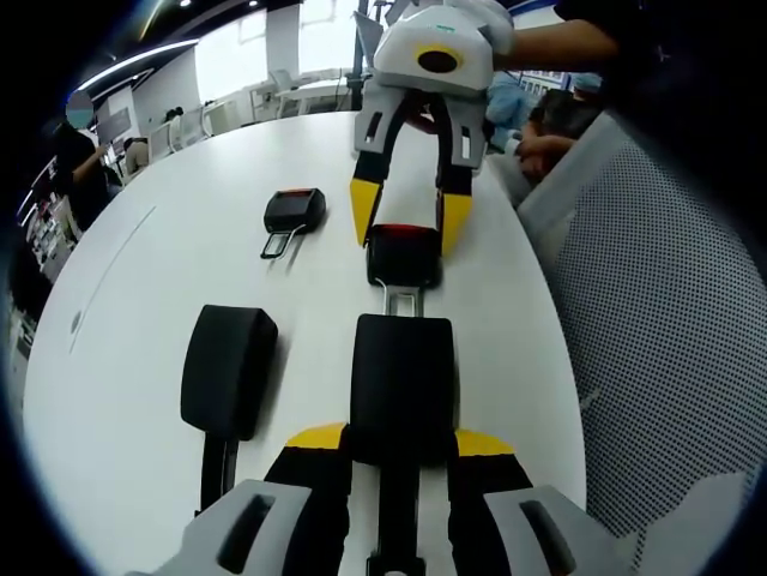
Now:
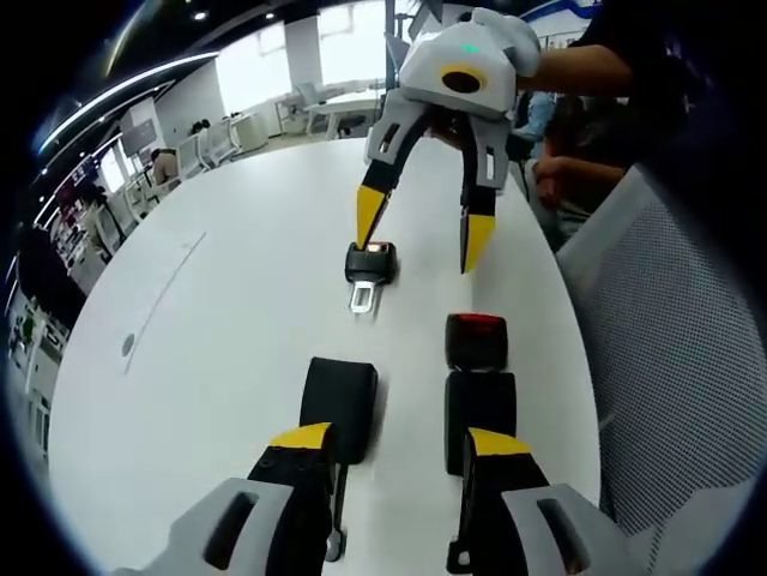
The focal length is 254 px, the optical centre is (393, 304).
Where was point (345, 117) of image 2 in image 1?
[317, 103]
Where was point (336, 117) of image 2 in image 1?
[307, 102]
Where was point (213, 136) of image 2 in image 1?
[186, 123]
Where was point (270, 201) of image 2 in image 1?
[217, 170]
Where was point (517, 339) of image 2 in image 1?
[463, 290]
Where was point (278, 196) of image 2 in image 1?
[226, 165]
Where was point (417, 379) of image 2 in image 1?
[328, 336]
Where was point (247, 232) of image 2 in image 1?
[189, 199]
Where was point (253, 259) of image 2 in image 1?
[187, 223]
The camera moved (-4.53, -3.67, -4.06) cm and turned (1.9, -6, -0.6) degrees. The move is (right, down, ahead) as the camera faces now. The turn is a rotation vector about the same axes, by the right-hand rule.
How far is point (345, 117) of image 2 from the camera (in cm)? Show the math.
Match in image 1: (317, 103)
Lens distortion: too large to triangulate
Estimated depth ≈ 179.3 cm
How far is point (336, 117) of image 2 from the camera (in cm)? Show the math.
Match in image 1: (307, 102)
Lens distortion: too large to triangulate
Estimated depth ≈ 159.8 cm
